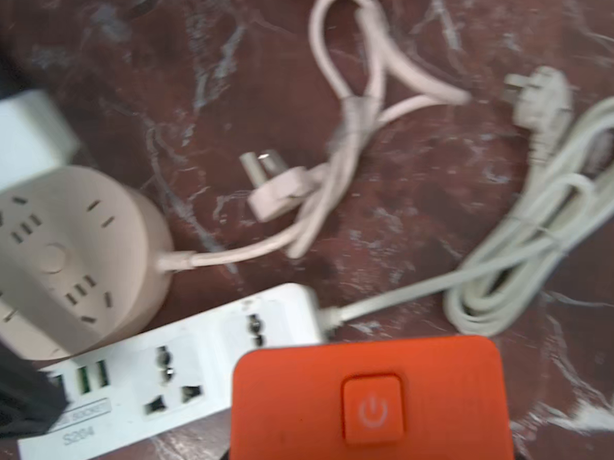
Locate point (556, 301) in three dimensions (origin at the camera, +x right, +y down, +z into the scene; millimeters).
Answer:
(160, 42, 195)

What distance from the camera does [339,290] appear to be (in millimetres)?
219

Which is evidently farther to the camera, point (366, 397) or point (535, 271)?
point (535, 271)

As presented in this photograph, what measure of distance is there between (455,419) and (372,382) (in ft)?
0.06

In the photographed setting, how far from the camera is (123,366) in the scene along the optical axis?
20.0 cm

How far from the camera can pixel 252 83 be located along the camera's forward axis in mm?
256

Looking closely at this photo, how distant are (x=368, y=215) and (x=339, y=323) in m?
0.07

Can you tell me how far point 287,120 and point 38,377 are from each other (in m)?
0.18

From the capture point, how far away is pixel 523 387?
0.19 meters

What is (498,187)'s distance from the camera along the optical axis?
21.6cm

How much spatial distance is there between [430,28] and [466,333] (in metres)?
0.20

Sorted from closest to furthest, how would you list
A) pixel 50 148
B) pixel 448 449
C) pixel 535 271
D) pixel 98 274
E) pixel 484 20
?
pixel 448 449, pixel 50 148, pixel 535 271, pixel 98 274, pixel 484 20

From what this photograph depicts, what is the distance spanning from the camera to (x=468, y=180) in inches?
8.67

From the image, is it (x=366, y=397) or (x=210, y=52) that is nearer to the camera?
(x=366, y=397)

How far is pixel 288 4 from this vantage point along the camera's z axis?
0.27 meters

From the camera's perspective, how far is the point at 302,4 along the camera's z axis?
10.36 inches

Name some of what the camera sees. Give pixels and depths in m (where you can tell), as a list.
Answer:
- loose plug (277, 192): 0.198 m
- socket (369, 423): 0.067 m
- coiled white cord (560, 209)

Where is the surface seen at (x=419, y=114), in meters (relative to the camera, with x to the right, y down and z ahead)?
(0.078, -0.074, 0.234)
